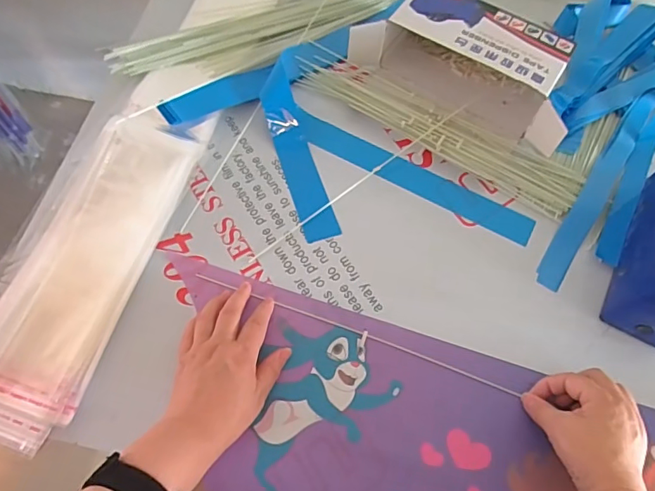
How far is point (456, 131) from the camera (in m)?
0.605
